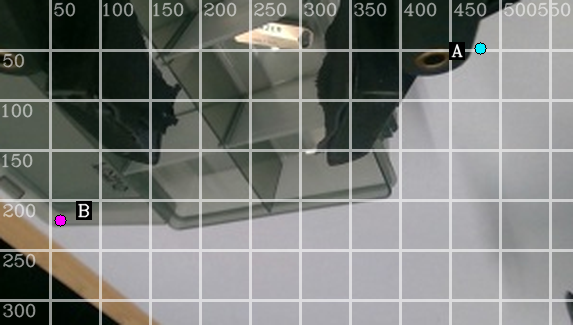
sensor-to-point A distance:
18 centimetres
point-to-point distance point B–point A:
31 centimetres
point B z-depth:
32 centimetres
